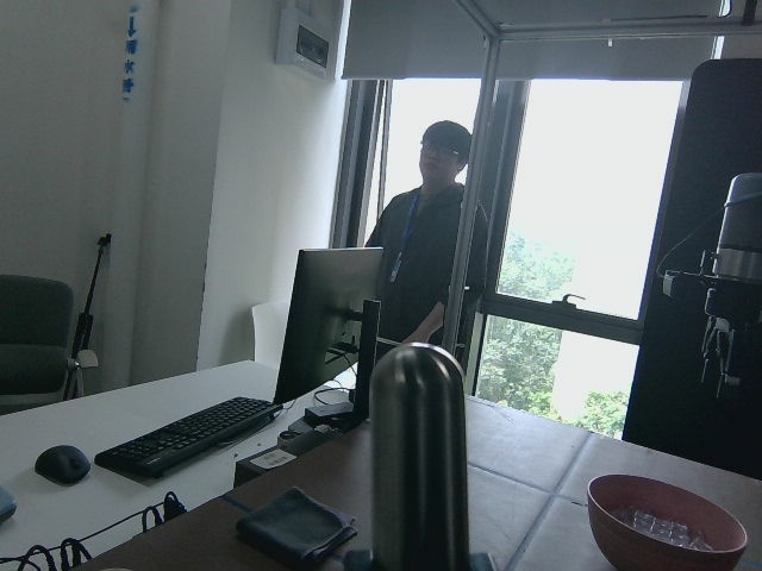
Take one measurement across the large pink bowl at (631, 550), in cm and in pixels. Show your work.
Real size ≈ 20.3 cm
Edge pixels: (589, 522), (739, 522)
Apparent size = 739 − 589 = 150 px
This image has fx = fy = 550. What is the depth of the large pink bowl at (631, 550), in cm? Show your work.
Depth = focal length × real size ÷ apparent size = 550 × 20.3 ÷ 150 = 74.4 cm
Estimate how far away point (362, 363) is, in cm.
132.1
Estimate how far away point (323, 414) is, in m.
1.369
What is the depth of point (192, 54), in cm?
225.2
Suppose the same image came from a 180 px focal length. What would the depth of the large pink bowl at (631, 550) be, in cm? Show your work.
Depth = focal length × real size ÷ apparent size = 180 × 20.3 ÷ 150 = 24.4 cm
